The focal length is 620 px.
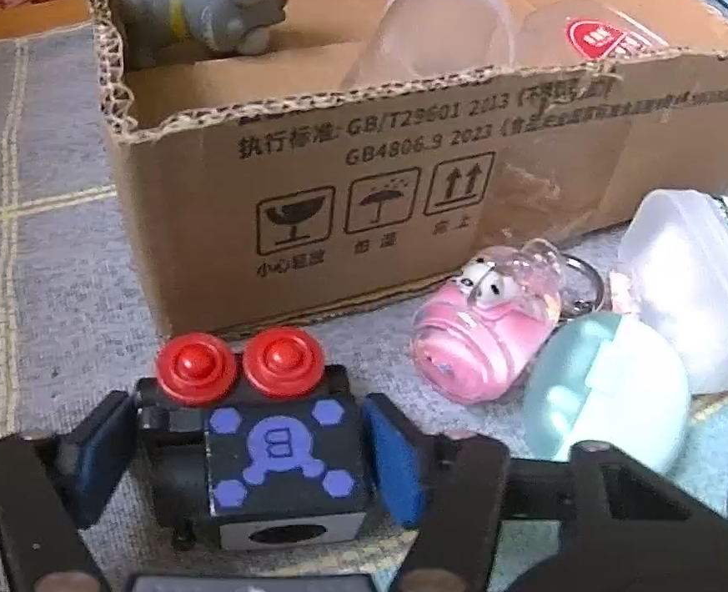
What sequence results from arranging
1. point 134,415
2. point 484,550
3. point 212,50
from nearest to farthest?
point 484,550
point 134,415
point 212,50

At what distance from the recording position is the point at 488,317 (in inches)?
6.58

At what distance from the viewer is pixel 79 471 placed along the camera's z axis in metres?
0.101

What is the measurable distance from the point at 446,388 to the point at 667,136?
4.71 inches

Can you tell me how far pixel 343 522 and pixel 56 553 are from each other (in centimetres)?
7.7

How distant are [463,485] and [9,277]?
163mm

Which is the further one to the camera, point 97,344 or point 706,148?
point 706,148

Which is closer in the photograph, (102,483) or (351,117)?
(102,483)

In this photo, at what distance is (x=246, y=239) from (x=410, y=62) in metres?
0.124

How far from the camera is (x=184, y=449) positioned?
13.6 centimetres

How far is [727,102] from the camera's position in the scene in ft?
0.654

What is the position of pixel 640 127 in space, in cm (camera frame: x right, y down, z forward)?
(9.3, -5.3, 18.6)

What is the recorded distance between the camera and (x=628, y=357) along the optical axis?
167mm

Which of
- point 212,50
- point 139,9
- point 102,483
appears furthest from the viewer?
point 212,50

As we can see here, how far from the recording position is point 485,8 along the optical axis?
212 mm

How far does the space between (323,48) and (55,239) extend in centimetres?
14.2

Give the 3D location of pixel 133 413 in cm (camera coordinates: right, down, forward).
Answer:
(-5.2, 2.8, 13.5)

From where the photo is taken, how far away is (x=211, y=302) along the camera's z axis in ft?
0.532

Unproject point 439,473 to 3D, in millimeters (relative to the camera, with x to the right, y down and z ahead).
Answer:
(14, 32, 110)

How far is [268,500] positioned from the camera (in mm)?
126

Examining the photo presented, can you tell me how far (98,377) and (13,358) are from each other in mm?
29

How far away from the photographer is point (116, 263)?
0.630ft

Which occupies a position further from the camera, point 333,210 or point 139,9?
point 139,9
